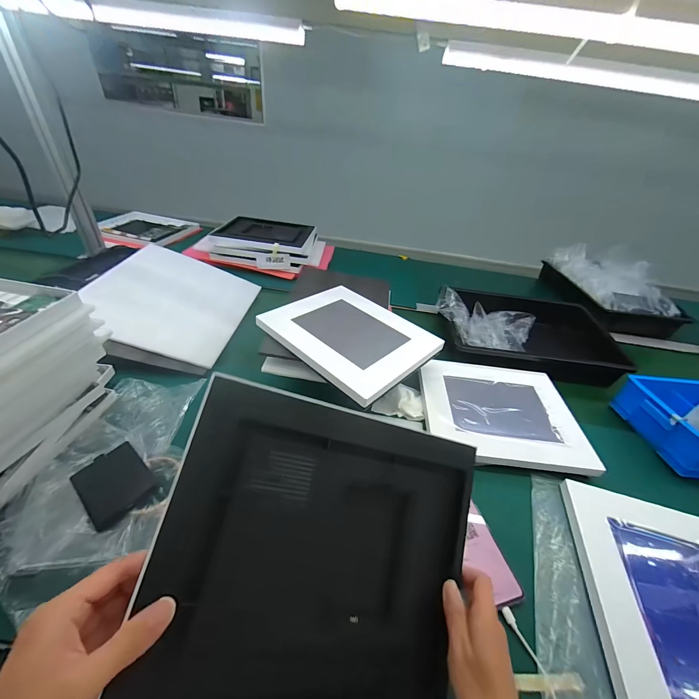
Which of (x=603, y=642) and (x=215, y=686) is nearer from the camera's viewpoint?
(x=215, y=686)

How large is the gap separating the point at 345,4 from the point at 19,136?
972 mm

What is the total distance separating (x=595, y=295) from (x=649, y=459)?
54.1cm

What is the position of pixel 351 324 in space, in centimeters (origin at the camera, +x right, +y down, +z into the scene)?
(0.5, -5.2, 66.4)

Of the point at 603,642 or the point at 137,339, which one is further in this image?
the point at 137,339

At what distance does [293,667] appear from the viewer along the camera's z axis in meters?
0.257

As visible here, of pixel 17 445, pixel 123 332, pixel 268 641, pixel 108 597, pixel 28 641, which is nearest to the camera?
pixel 28 641

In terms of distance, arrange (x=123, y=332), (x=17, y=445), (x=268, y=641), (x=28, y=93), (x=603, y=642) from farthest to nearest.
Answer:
(x=28, y=93)
(x=123, y=332)
(x=17, y=445)
(x=603, y=642)
(x=268, y=641)

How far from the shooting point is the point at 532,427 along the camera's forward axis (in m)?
0.601

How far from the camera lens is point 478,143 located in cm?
122.3

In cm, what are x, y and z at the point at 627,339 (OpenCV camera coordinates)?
(90.6, -3.3, 101.9)

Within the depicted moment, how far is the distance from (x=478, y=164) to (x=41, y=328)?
143.9 cm

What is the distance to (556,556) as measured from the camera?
45.4 centimetres

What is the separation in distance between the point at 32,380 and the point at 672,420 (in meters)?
1.027

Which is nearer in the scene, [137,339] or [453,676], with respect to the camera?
[453,676]

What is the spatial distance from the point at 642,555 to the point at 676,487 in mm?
214

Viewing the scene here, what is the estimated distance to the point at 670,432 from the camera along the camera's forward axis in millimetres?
580

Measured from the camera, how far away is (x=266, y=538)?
0.286 m

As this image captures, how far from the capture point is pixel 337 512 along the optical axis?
0.315 m

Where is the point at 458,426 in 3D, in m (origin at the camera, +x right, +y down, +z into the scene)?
(0.204, 0.144, 0.584)

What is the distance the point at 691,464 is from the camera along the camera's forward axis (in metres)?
0.555

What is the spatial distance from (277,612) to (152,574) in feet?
0.374

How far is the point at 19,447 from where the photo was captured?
0.429 metres
